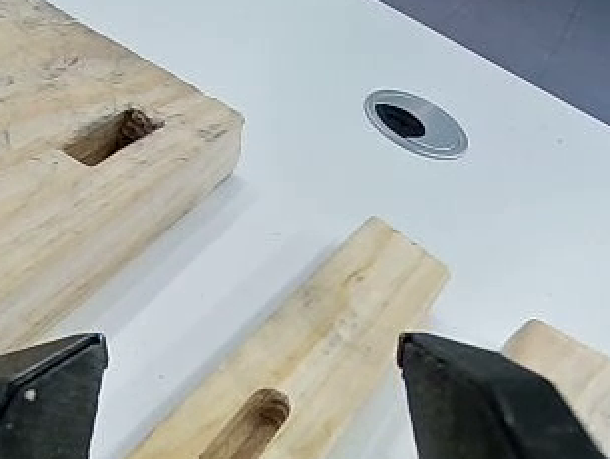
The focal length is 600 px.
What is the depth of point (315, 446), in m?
0.147
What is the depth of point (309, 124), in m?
0.287
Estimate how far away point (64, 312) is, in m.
0.174
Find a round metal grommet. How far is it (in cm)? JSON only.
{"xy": [413, 122], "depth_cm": 31.7}
